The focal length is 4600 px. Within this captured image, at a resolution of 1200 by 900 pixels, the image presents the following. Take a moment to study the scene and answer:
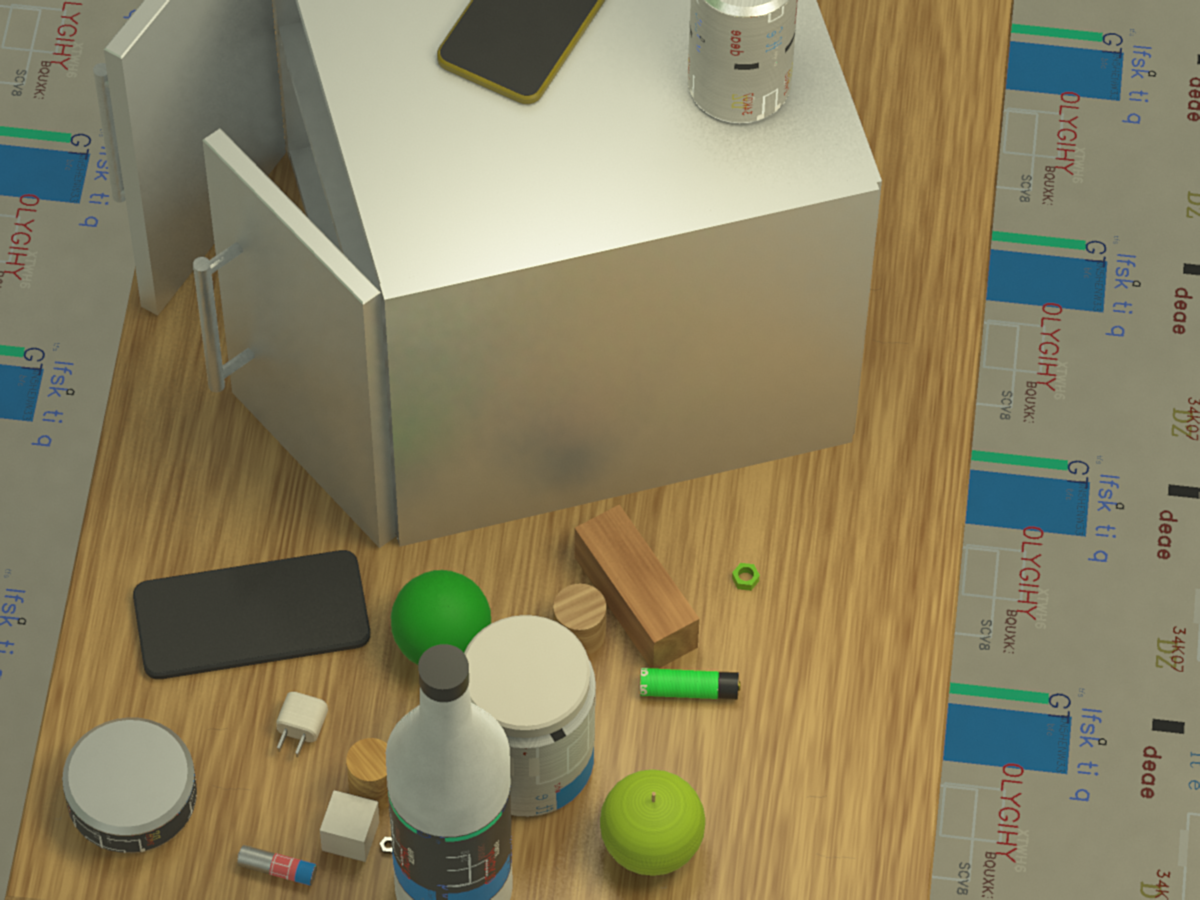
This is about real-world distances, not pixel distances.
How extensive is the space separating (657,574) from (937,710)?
206 mm

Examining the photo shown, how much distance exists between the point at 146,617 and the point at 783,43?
23.36 inches

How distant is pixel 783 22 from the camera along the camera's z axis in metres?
2.824

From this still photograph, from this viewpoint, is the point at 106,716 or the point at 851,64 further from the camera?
the point at 851,64

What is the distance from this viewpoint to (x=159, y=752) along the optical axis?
2.983 m

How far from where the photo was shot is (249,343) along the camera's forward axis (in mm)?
3064

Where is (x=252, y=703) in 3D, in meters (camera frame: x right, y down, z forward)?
(-0.230, 0.167, 3.041)

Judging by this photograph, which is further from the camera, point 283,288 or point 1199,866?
point 1199,866

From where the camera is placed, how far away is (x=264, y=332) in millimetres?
3024

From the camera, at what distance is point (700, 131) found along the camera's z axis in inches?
114.23

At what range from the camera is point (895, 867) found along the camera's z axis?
2.983 metres

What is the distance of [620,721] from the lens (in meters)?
3.036

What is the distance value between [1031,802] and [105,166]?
3.443 feet

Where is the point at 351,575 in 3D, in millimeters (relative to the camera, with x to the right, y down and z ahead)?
(-166, 84, 3081)

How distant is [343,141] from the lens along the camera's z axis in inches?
114.00

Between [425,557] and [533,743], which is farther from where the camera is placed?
[425,557]

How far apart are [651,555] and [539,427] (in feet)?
0.387
